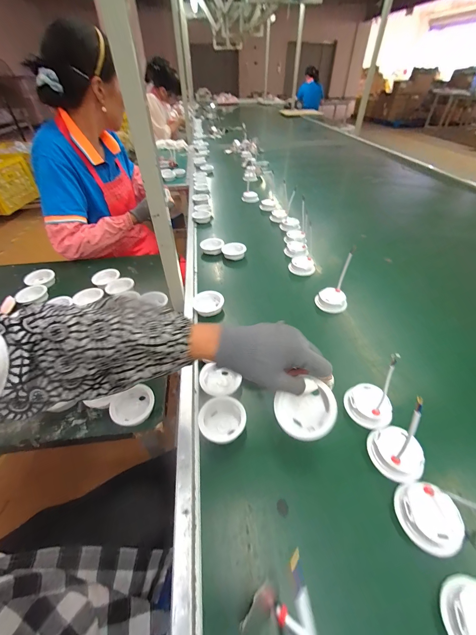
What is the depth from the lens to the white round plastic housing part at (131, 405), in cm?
46.1
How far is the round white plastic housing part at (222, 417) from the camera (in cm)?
41.4
